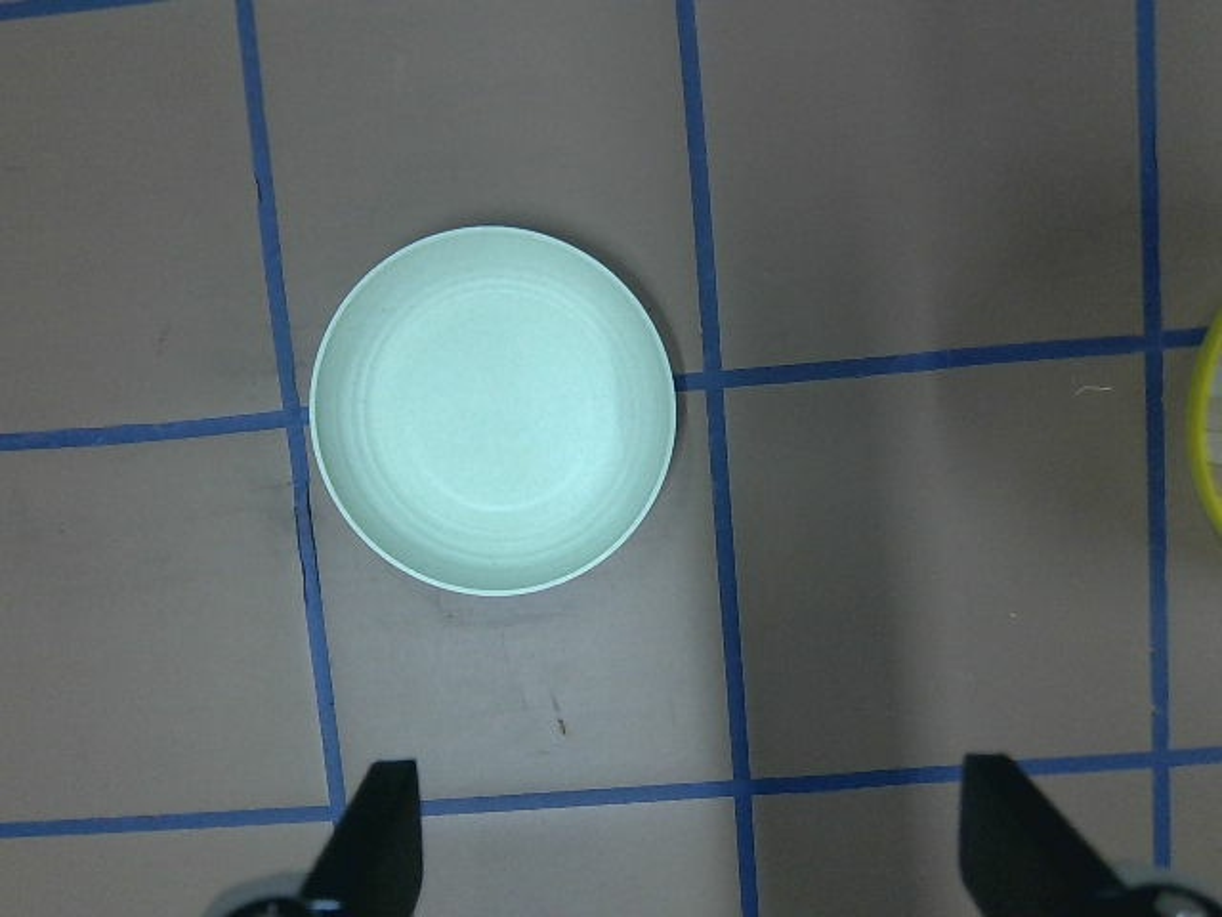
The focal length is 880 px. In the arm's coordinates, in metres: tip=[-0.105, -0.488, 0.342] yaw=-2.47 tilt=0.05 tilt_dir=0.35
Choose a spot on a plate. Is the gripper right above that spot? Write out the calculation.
Plate: pixel (493, 383)
Going straight down, the gripper lands at: (668, 507)
Offset right in the image ≈ -0.099 m
Offset up in the image ≈ 0.072 m
Image right, in the arm's axes = (cos(yaw), sin(yaw)) = (cos(-2.47), sin(-2.47)) = (-0.783, -0.622)
Image up, in the arm's axes = (-sin(yaw), cos(yaw)) = (0.622, -0.783)
Move = offset right × image right + offset up × image up = -0.099 × (-0.783, -0.622) + 0.072 × (0.622, -0.783) = (0.122, 0.005) m
Target = tip + move = (-0.105, -0.488) + (0.122, 0.005) = (0.017, -0.483) m
Length of the move = √(0.122² + 0.005²) = 0.122 m
Lined up (within 0.02 m)? 0.122 ≥ 0.02, so no
